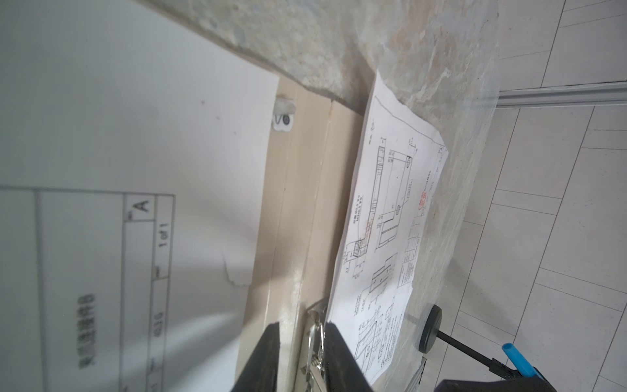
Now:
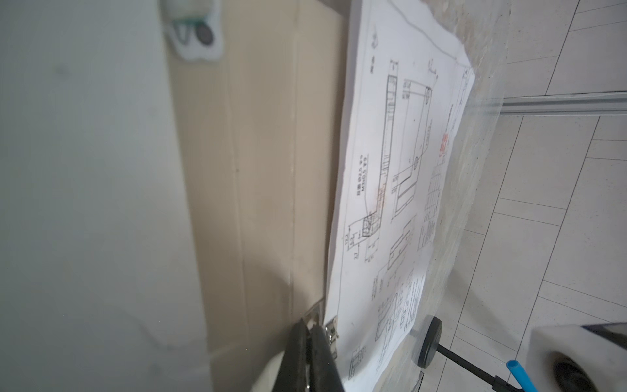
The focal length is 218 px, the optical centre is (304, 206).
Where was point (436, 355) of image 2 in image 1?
[437, 341]
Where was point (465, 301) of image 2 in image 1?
[464, 290]
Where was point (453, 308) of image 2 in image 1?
[453, 296]
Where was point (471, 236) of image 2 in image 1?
[469, 227]
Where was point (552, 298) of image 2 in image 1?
[548, 284]
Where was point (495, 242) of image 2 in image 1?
[493, 232]
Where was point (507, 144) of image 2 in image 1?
[504, 136]
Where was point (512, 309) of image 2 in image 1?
[510, 296]
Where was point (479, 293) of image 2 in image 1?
[478, 281]
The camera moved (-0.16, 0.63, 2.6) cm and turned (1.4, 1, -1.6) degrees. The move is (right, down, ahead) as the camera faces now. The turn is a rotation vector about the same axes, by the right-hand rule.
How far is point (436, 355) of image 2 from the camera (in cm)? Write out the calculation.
In image 1: (437, 341)
Lens distortion: small, but non-square pixels can throw off triangulation
Estimated depth ≈ 63.8 cm
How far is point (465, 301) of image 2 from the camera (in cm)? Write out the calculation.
In image 1: (464, 290)
Lens distortion: small, but non-square pixels can throw off triangulation
Estimated depth ≈ 60.7 cm
